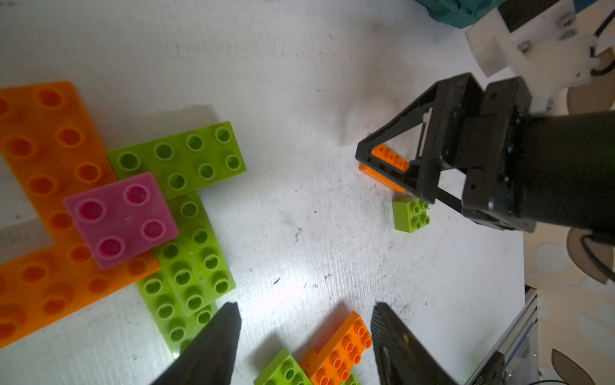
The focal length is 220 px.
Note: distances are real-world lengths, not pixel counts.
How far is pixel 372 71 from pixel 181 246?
0.714ft

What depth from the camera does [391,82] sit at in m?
0.229

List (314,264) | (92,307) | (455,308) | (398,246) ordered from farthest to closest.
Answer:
(455,308), (398,246), (314,264), (92,307)

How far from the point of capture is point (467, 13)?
0.806ft

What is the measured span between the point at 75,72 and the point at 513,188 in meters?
0.249

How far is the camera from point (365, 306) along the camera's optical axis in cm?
22.5

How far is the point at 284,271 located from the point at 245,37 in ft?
0.553

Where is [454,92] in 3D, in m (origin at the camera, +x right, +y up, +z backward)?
(0.096, 0.060, -0.139)

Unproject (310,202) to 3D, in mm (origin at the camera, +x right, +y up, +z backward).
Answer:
(4, -9, -186)

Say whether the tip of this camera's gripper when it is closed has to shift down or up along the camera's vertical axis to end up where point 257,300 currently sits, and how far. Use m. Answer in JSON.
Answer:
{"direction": "down", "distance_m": 0.028}

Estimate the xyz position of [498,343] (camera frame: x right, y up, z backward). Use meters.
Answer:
(0.362, -0.266, -0.401)

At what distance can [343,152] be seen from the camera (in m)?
0.201

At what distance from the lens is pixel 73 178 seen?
98mm

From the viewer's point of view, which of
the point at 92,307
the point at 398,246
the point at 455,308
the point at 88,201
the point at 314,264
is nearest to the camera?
the point at 88,201

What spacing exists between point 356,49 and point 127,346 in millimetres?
275

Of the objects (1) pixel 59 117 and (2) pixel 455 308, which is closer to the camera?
(1) pixel 59 117

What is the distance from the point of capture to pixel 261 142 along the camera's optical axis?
0.163 metres

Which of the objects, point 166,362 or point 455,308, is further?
point 455,308

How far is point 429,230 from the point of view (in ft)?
0.904

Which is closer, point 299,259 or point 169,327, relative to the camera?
point 169,327

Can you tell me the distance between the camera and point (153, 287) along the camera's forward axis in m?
0.123

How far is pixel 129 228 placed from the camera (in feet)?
0.312

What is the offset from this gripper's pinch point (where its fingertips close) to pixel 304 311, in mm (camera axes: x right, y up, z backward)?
(-1, -48, -93)

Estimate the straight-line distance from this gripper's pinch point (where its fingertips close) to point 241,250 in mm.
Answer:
80

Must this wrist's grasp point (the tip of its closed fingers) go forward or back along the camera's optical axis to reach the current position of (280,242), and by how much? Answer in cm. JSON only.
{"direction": "forward", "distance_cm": 7.9}

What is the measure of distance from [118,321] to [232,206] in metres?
0.088

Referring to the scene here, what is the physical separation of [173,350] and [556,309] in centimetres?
75.6
